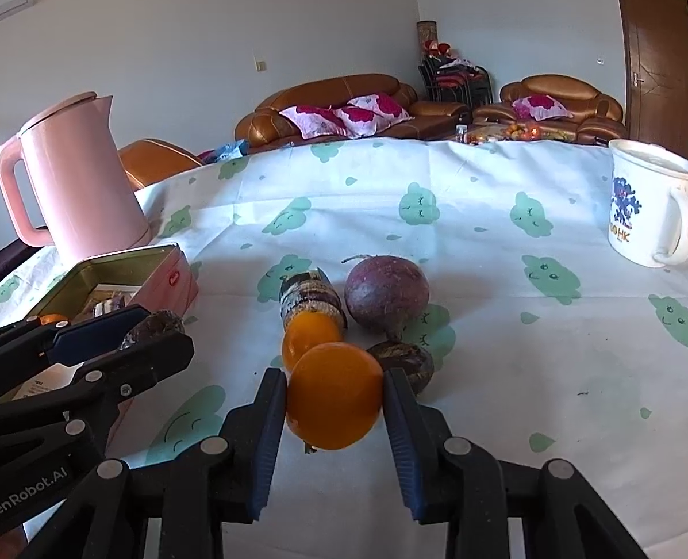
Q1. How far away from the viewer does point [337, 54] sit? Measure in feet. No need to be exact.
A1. 10

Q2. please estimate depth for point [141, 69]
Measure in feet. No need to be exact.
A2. 6

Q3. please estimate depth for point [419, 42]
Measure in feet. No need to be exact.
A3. 12

